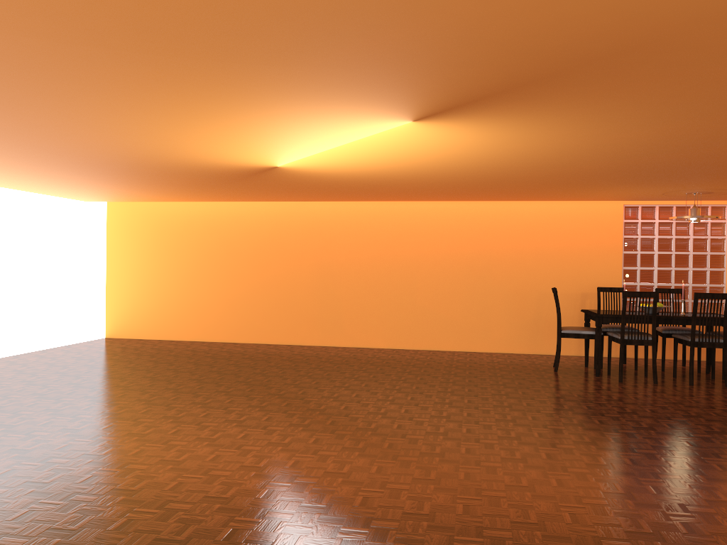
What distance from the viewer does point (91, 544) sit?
7.19ft

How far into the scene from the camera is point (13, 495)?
8.65 ft

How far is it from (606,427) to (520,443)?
741 mm

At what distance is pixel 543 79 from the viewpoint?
2.42 metres

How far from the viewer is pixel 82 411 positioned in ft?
13.6

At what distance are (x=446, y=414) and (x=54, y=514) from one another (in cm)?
250

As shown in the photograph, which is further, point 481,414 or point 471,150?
point 481,414

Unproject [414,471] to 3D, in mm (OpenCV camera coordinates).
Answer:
(244, 957, 3027)

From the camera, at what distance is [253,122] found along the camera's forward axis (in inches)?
127

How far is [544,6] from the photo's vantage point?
1.75 metres

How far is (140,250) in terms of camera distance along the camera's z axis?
26.4ft

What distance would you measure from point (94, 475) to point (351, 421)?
5.22ft

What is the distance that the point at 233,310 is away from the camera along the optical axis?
784 centimetres

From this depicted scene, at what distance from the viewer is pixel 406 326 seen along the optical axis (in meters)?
7.47

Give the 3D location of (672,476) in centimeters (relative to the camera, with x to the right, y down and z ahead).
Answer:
(148, 98, 301)

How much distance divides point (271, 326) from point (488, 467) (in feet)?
16.3

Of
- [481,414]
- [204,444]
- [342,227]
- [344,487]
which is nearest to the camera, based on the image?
[344,487]

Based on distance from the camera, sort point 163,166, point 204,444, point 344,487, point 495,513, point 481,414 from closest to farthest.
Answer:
point 495,513 < point 344,487 < point 204,444 < point 481,414 < point 163,166

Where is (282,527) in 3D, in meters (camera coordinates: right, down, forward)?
(-0.30, 0.96, 2.36)

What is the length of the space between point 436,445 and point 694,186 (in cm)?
359

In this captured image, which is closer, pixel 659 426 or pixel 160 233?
pixel 659 426

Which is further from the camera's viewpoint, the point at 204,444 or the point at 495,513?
the point at 204,444

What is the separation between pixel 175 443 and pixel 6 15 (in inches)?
90.7
